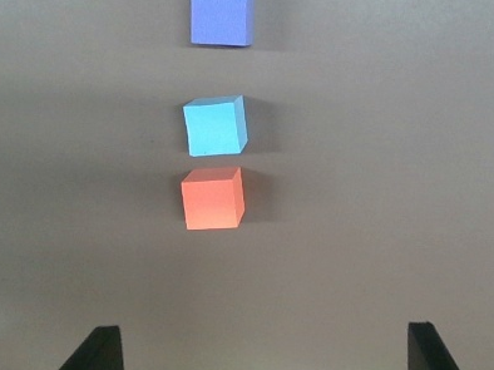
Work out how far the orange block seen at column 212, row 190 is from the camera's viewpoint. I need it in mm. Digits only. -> 571
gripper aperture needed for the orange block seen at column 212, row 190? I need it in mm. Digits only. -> 70
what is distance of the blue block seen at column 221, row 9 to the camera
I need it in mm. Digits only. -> 517
